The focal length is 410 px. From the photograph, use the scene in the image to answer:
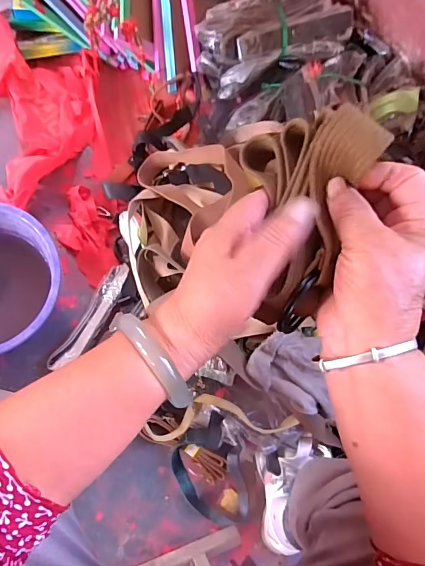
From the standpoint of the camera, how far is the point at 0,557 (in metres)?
0.209

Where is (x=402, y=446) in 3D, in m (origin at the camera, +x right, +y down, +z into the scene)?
(0.114, 0.105, 0.255)

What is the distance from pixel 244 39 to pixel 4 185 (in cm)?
55.4

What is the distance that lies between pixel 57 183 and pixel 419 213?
2.657 ft

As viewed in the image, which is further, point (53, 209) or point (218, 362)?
point (53, 209)

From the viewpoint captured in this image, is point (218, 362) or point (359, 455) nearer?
point (359, 455)

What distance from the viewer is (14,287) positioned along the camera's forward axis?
2.607ft

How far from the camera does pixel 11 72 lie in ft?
3.137

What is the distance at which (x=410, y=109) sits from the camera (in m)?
0.950

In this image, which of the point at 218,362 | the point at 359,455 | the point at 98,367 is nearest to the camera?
the point at 98,367

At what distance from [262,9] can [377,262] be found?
0.843 m

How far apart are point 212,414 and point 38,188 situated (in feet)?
2.030

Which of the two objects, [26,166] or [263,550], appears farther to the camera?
[26,166]

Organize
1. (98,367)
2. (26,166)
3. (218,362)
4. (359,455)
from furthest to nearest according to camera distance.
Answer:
1. (26,166)
2. (218,362)
3. (359,455)
4. (98,367)

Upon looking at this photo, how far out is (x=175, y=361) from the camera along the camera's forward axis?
9.86 inches

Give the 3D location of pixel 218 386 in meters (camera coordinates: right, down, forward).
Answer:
(0.005, 0.186, 0.683)

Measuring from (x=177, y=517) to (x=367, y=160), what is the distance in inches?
26.48

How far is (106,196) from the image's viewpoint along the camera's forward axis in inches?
34.51

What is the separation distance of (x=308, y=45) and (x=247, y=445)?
800 millimetres

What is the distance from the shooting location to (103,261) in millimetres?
837

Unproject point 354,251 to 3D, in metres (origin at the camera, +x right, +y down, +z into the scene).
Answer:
(0.081, -0.014, 0.265)

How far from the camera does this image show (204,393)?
2.187ft

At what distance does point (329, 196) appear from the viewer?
0.298 meters
